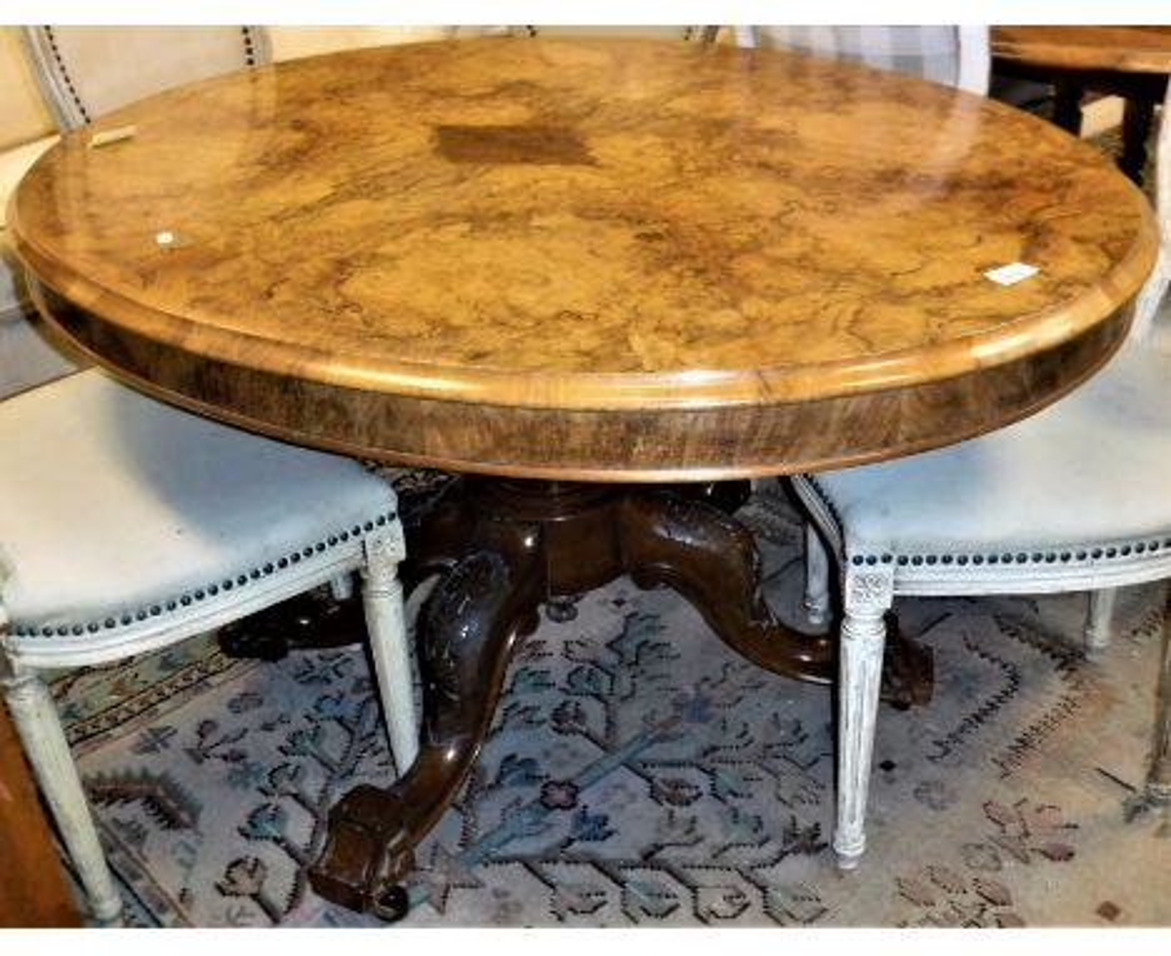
The photo places the turned chair leg at pixel 859,701 at a depth of 9.1 ft.
From where the picture was taken, the carved pedestal base at pixel 501,609 is about 9.7 ft away.
Straight-line distance, the chair backrest at pixel 892,48 to the point at 581,737: 3.8 ft.
Of the pair the point at 844,366 and the chair backrest at pixel 892,48, the one farther out is the chair backrest at pixel 892,48.
Seen from the camera, the point at 581,737 lies at a depth of 10.3 ft.
Seen from the camera, the point at 188,541 lies at a depth of 8.7 ft.
The estimated depth of the point at 281,481 from the camera is 9.0 ft.
